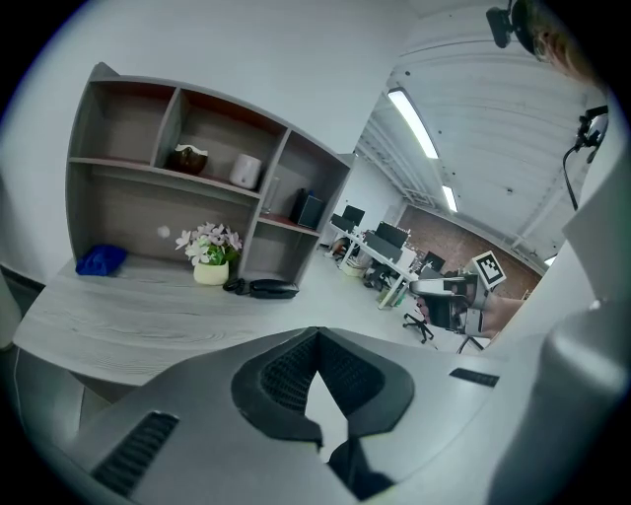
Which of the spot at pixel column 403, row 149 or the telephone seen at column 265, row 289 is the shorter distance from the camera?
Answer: the telephone seen at column 265, row 289
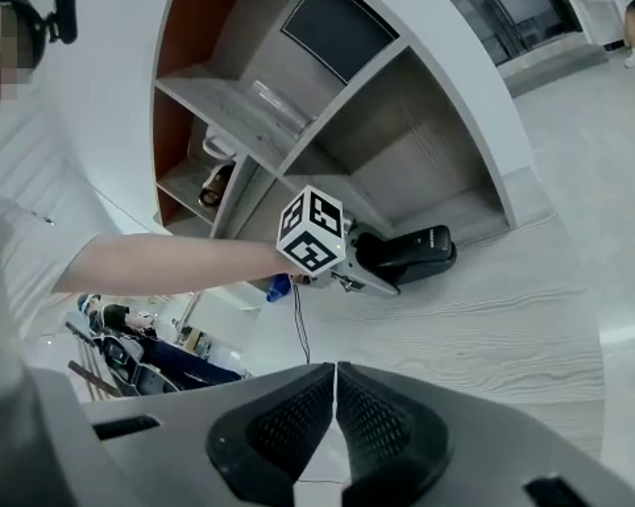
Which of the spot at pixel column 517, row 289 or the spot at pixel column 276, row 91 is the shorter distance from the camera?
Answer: the spot at pixel column 517, row 289
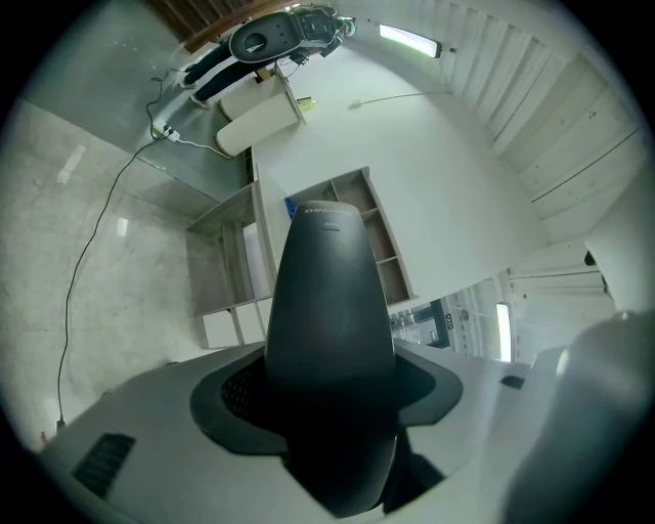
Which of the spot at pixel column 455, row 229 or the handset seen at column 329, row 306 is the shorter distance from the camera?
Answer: the handset seen at column 329, row 306
